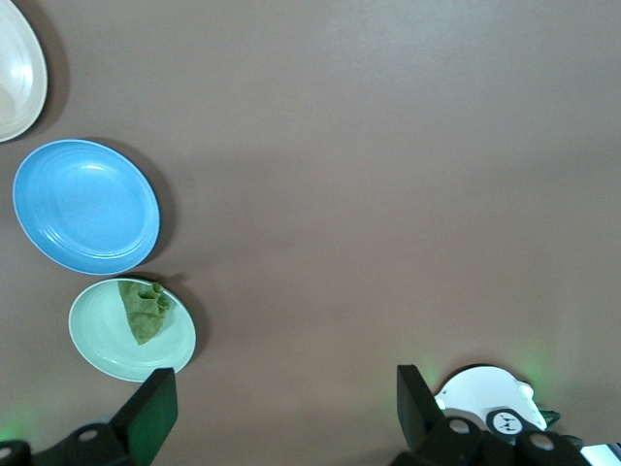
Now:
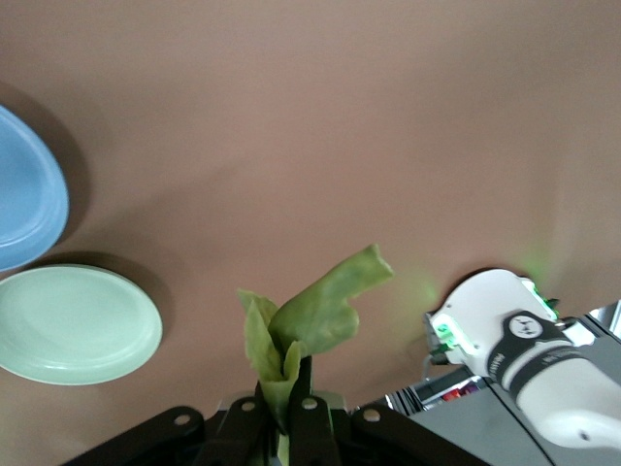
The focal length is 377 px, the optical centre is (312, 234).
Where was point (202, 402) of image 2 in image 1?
[211, 429]
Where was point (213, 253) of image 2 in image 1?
[248, 296]
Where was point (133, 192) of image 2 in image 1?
[201, 238]
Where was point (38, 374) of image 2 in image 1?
[97, 363]
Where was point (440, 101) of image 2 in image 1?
[443, 209]
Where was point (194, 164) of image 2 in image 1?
[247, 226]
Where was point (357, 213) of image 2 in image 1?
[368, 287]
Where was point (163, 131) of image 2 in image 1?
[231, 199]
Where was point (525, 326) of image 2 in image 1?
[507, 423]
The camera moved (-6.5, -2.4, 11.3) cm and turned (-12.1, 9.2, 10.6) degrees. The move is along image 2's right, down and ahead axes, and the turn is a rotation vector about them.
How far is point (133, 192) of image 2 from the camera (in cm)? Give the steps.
In image 1: (201, 238)
Lens distortion: small
With the camera's turn undone = (201, 238) rotated by (12.1, -9.2, -10.6) degrees = (124, 184)
Disparity in x = 124 - 133 = -9 px, too small to triangulate
Depth ~ 40.3 cm
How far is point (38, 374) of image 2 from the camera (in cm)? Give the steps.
In image 1: (97, 363)
Lens distortion: small
With the camera's turn undone = (97, 363) rotated by (12.1, -9.2, -10.6) degrees = (48, 332)
Disparity in y = 332 - 374 = -42 px
Pixels from centre = 332 - 234 = 98 px
Depth = (focal length * move down - pixels from centre * move ahead) / disparity = (377 * (-2.4) - 98 * 11.3) / (-42) = (-904.8 - 1107.4) / (-42) = -2012.2 / (-42) = 47.9 cm
